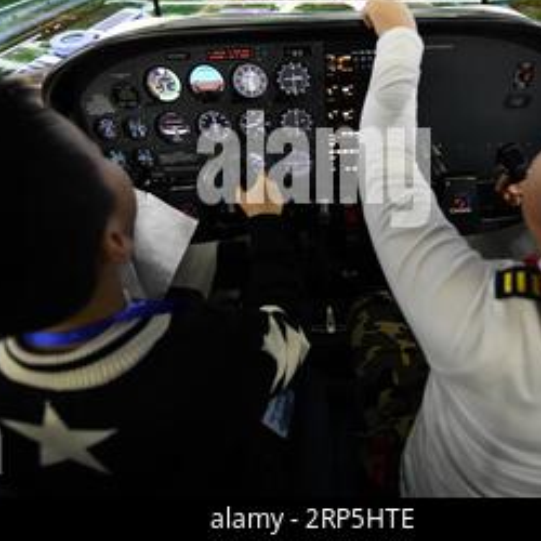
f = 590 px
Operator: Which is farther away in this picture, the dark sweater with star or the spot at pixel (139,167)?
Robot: Looks like the spot at pixel (139,167).
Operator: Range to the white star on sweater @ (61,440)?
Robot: 51.9 centimetres.
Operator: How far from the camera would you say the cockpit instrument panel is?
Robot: I'd say 117.6 centimetres.
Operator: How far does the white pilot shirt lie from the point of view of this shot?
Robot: It's about 51.5 centimetres away.
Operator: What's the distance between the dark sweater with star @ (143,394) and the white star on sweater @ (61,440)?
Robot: Looks like 8.0 centimetres.
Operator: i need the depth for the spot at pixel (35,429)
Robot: Approximately 51.9 centimetres.
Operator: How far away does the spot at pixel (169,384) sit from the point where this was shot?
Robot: About 53.7 centimetres from the camera.
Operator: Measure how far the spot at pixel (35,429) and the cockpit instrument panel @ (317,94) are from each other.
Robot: I'd say 81.1 centimetres.
